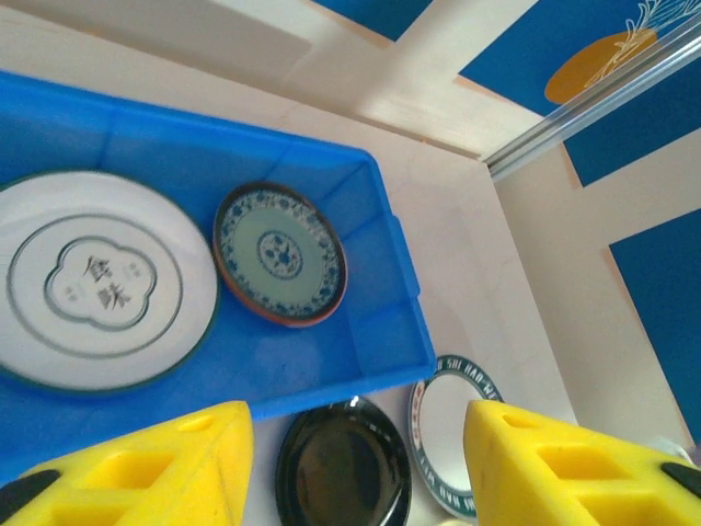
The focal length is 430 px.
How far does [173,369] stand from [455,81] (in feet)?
1.790

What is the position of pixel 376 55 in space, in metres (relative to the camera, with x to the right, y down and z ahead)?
(0.032, -0.266, 0.550)

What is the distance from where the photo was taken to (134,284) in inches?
13.43

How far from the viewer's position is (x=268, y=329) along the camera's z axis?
0.415 meters

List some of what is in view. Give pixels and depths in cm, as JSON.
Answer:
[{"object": "green-rimmed white plate", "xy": [455, 421], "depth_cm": 51.3}, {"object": "teal-patterned plate", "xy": [279, 255], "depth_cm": 43.3}, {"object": "glossy black plate", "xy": [342, 466], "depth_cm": 40.0}, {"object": "blue plastic bin", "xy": [378, 330], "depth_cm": 44.2}]

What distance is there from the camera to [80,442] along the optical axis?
10.79 inches

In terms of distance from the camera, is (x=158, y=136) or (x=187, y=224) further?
(x=187, y=224)

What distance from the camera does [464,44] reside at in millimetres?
567

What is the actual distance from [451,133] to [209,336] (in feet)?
1.847

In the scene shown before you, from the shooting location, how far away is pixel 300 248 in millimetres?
456

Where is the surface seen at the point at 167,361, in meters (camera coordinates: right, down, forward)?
(-0.140, 0.075, 0.325)

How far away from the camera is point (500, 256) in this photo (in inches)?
28.96

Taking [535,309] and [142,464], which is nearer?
[142,464]

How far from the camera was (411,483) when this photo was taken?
16.77 inches

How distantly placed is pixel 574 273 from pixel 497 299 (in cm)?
18.2

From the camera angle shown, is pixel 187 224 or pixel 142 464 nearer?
pixel 142 464

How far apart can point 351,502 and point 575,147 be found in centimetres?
69.6

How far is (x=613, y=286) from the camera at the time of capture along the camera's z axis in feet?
2.320
